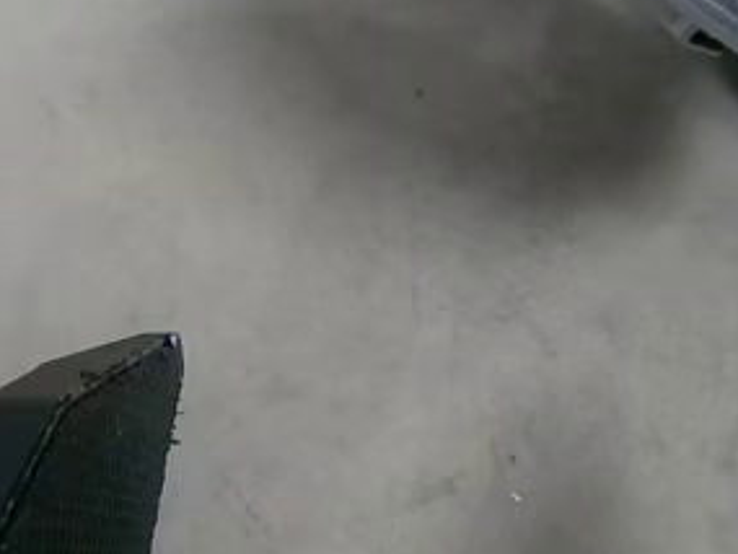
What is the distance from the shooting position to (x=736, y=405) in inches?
5.23

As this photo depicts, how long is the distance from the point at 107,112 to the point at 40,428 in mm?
91

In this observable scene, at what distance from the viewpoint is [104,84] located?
0.515 ft

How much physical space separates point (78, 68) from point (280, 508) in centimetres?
7.7

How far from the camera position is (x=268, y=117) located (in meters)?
0.156

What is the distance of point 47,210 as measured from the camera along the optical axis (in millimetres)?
145

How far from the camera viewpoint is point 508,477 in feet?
0.415

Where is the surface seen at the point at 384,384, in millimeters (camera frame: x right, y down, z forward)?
(2, 14, 133)

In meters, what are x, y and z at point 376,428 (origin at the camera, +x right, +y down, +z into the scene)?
(0.001, 0.019, 0.130)

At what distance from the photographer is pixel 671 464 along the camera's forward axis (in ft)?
0.420

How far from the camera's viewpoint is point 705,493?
0.413 ft

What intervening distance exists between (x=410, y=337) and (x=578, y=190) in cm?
3.7

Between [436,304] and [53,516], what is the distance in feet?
0.253

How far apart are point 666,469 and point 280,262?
0.058 metres

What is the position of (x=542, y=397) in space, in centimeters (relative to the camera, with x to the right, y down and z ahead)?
(2.3, 1.6, 13.3)

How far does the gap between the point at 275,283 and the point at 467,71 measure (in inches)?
1.95

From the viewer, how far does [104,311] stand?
13.7 cm

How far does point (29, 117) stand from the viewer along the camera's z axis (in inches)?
6.03
